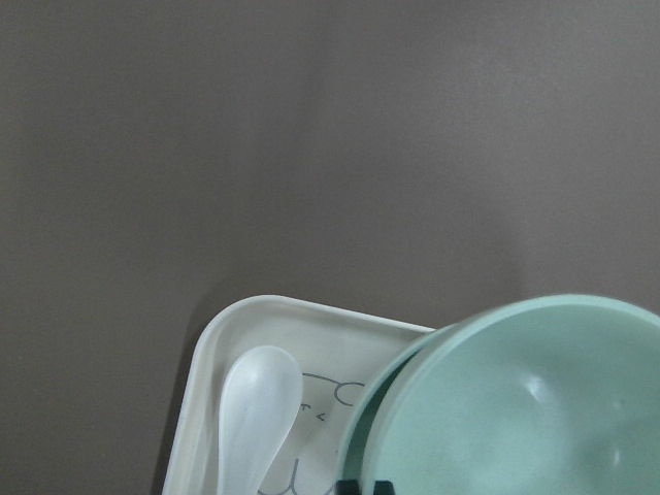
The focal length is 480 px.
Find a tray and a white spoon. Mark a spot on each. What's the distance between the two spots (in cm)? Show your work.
Tray: pixel (342, 348), depth ≈ 23.8 cm
White spoon: pixel (262, 389), depth ≈ 21.8 cm
Gap in the image plane ≈ 4.0 cm
Depth gap = 23.8 - 21.8 = 2.0 cm
Distance = sqrt(gap in the image plane^2 + depth gap^2) = sqrt(4.0^2 + 2.0^2) = 4.5 cm
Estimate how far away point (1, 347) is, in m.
0.220
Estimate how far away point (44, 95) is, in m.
0.221
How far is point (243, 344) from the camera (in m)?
0.231
